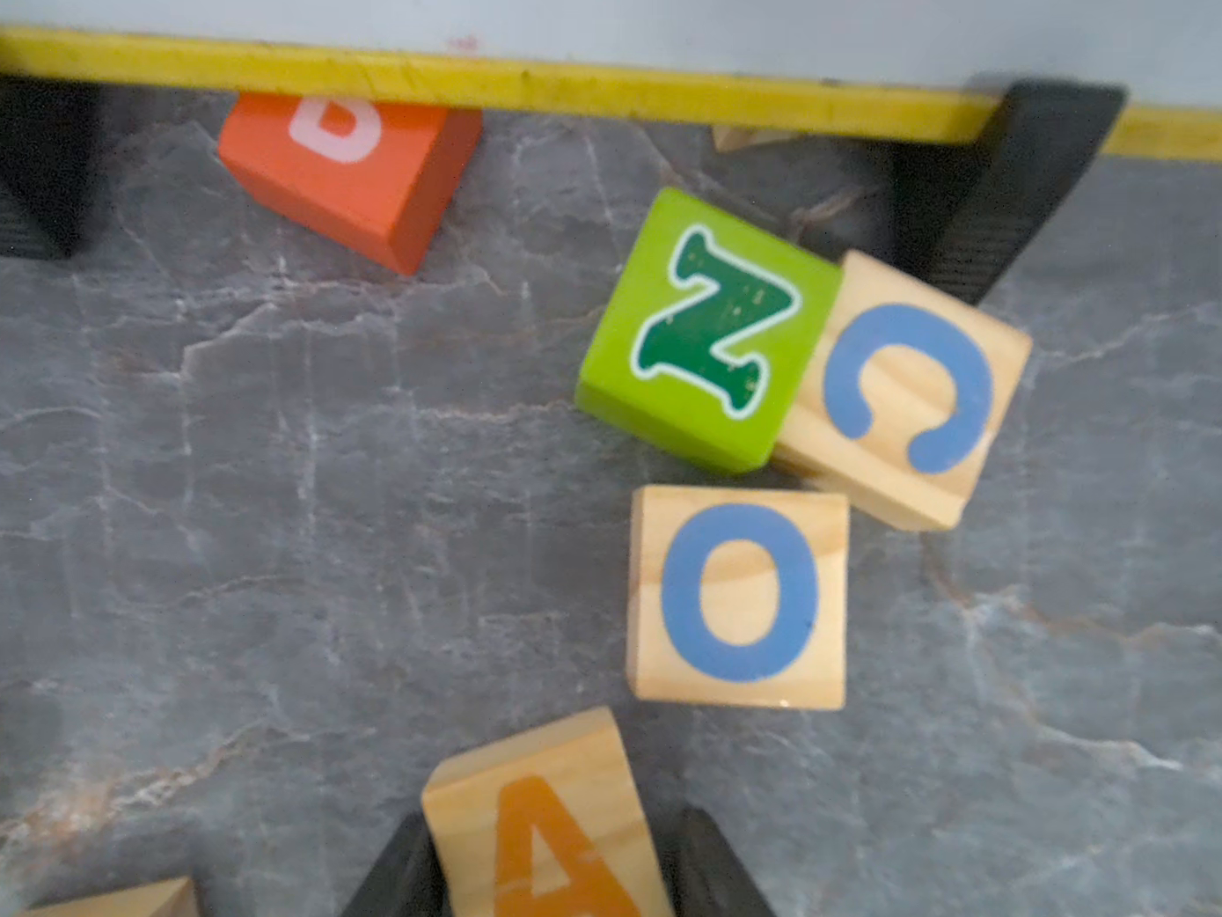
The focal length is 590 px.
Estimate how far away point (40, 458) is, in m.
0.10
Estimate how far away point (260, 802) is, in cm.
9.9
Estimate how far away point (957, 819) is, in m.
0.10
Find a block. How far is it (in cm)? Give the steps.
Position in the image: (550, 861)
Endpoints: (447, 885), (647, 824)
Size in the image = √((647 − 447)² + (885 − 824)²) = 209 px
True size ≈ 3.0 cm
Depth = focal length × true size / size in the image = 590 × 3.0 / 209 = 8.5 cm
